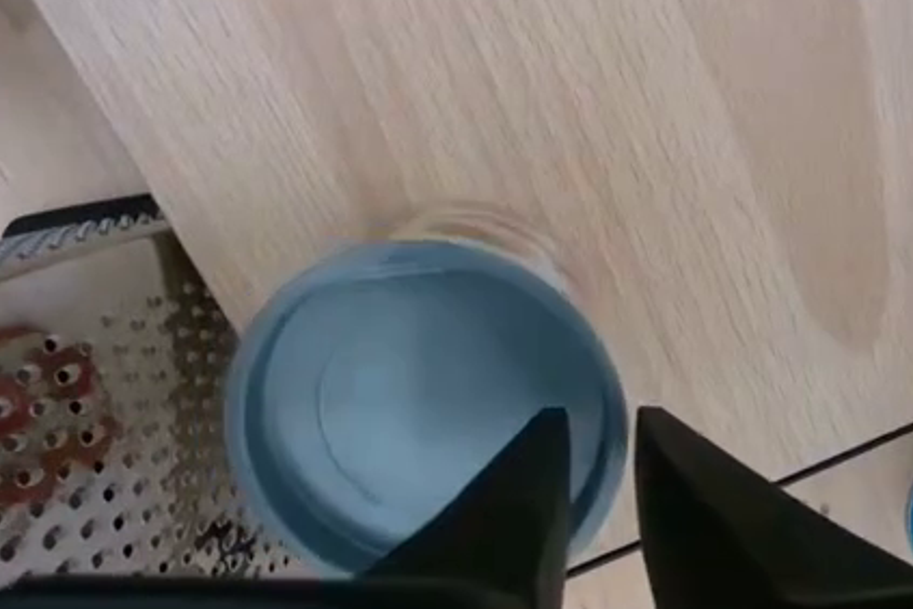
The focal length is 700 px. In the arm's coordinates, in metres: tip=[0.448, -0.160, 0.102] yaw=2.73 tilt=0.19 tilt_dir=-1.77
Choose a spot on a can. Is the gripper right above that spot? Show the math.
Can: pixel (421, 413)
Where the gripper would land: (597, 433)
Error right in the image ≈ -0.029 m
Error up in the image ≈ 0.003 m
Image right, in the arm's axes = (cos(yaw), sin(yaw)) = (cos(2.73), sin(2.73)) = (-0.916, 0.400)
Image up, in the arm's axes = (-sin(yaw), cos(yaw)) = (-0.400, -0.916)
Move = error right * image right + error up * image up = -0.029 * (-0.916, 0.400) + 0.003 * (-0.400, -0.916) = (0.025, -0.014) m
New position = tip + move = (0.448, -0.160) + (0.025, -0.014) = (0.473, -0.174) m
Distance to move = sqrt(0.025^2 + (-0.014)^2) = 0.029 m
Lined up (within 0.02 m)? 0.029 >= 0.02, so no
